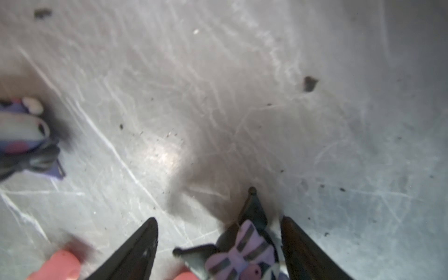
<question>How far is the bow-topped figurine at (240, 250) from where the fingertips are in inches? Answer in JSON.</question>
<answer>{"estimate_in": 0.8}</answer>
